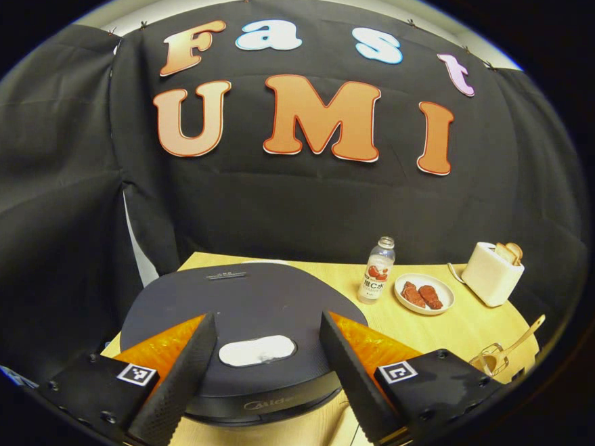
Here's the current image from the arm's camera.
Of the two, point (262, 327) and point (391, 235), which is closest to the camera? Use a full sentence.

Measured from the camera, the closer of point (262, 327) and point (391, 235) is point (262, 327).

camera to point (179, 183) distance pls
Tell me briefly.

Point (179, 183) has a depth from the camera of 704 mm.

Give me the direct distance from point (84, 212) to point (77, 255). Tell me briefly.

Between point (84, 212) and point (77, 255), the distance is 179 mm.

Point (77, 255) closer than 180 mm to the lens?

Nope

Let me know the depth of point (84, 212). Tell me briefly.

By my estimate, point (84, 212) is 474 mm from the camera.

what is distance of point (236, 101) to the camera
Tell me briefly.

The camera is separated from point (236, 101) by 564 mm.

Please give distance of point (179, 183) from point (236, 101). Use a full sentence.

Taking depth into account, point (179, 183) and point (236, 101) are 398 mm apart.

